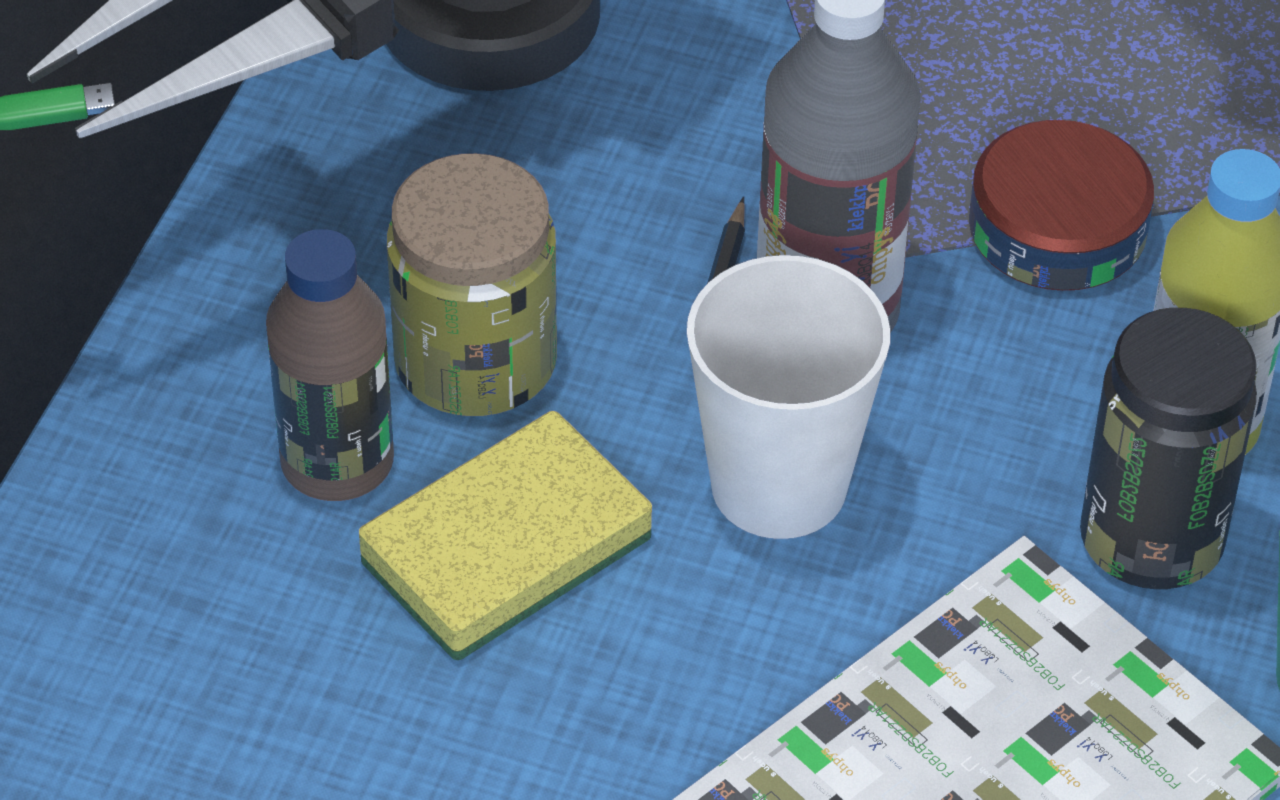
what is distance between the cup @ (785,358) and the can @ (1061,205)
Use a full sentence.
The distance from the cup @ (785,358) to the can @ (1061,205) is 0.6 feet.
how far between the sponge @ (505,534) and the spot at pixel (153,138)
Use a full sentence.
The 3D distance between the sponge @ (505,534) and the spot at pixel (153,138) comes to 1.5 feet.
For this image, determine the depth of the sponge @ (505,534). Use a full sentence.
The distance from the camera to the sponge @ (505,534) is 5.4 feet.
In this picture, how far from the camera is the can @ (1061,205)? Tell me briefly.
The can @ (1061,205) lies at roughly 5.7 feet from the camera.
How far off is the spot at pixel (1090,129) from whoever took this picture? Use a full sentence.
The range from the camera to the spot at pixel (1090,129) is 5.8 feet.
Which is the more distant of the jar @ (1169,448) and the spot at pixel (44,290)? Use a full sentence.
Out of the jar @ (1169,448) and the spot at pixel (44,290), the one further from the camera is the spot at pixel (44,290).
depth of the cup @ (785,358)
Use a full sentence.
The photo places the cup @ (785,358) at a depth of 5.5 feet.
